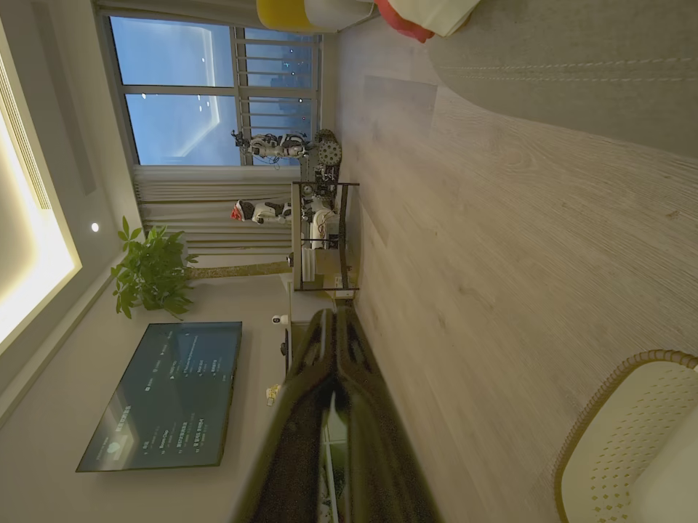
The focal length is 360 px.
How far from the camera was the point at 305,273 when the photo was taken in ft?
8.587

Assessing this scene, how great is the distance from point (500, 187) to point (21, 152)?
361.9 centimetres

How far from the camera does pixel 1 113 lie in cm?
261.7

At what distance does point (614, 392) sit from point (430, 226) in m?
0.919

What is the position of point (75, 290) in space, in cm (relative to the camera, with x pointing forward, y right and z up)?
(325.2, -253.6, -27.6)

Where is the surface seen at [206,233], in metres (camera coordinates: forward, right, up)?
(3.892, -1.549, 0.299)

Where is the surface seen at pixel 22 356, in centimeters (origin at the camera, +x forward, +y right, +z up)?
(253.6, -240.5, -70.2)

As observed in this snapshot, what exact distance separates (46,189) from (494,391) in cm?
365.7

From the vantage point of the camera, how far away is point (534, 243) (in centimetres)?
74.7

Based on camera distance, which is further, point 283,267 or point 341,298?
point 283,267

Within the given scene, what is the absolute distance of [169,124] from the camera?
3.727 metres

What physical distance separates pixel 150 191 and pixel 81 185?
623 millimetres

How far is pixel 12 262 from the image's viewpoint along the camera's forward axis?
2.721 metres

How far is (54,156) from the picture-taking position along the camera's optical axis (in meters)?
3.125

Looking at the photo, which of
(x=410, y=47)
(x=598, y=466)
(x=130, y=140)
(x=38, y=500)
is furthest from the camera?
(x=130, y=140)

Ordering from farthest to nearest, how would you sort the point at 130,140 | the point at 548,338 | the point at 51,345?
1. the point at 130,140
2. the point at 51,345
3. the point at 548,338

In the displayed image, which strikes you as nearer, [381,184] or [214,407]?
[381,184]

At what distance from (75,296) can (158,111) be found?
2.009m

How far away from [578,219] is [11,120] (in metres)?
3.782

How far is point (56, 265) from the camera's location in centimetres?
310.9

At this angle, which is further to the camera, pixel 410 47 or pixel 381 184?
pixel 381 184

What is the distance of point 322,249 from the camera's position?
106.59 inches

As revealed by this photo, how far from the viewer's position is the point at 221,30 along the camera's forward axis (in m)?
3.362
